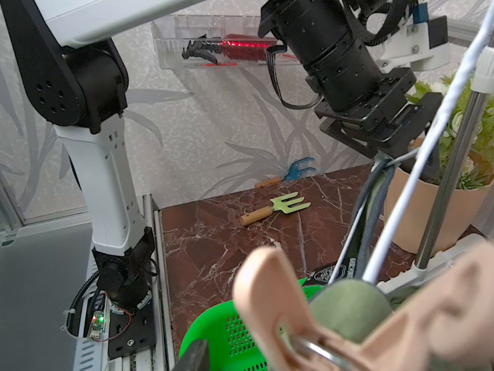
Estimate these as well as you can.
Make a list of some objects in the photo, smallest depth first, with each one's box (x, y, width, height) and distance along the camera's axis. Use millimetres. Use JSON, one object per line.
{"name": "clear plastic wall shelf", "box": [151, 15, 148, 54], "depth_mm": 671}
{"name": "green garden fork", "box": [240, 192, 71, 34], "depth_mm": 793}

